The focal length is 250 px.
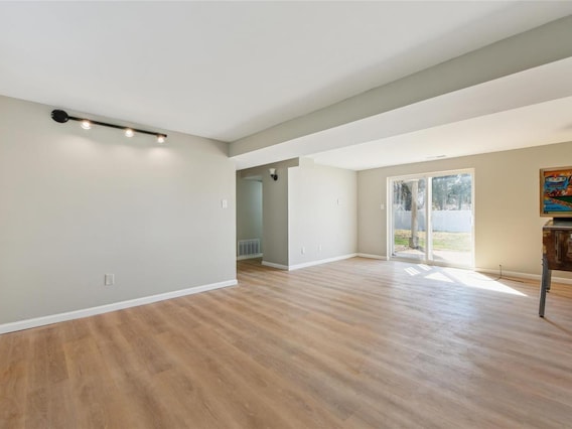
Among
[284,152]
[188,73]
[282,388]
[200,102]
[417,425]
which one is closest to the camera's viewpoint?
[417,425]

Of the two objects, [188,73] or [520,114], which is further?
[520,114]

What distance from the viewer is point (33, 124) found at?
8.99 feet

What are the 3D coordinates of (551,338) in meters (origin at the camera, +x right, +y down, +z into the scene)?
(2.51, 1.18, 2.42)

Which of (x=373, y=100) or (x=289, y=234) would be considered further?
(x=289, y=234)

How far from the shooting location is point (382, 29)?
1710 millimetres

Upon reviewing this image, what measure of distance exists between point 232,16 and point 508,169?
568 cm

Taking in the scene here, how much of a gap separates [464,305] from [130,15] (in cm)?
447

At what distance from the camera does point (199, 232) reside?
4.02 meters

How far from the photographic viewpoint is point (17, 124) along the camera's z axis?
8.72ft

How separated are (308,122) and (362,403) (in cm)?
278

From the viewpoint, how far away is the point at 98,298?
3102mm

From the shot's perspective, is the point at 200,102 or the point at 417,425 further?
the point at 200,102

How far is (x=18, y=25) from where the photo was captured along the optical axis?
1639 millimetres

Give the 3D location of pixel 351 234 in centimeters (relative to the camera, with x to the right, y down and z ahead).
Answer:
(184, 55, 708)

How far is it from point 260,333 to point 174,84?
2.61 meters

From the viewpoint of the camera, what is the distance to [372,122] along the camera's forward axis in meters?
2.68

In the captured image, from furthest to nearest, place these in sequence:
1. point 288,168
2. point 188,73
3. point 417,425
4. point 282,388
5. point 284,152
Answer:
point 288,168 → point 284,152 → point 188,73 → point 282,388 → point 417,425

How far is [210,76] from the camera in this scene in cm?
226

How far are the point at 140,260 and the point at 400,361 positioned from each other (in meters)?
3.28

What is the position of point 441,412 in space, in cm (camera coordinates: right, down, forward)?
(94, 120, 154)

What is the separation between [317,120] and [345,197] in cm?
413

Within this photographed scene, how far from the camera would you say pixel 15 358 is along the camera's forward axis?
84.3 inches
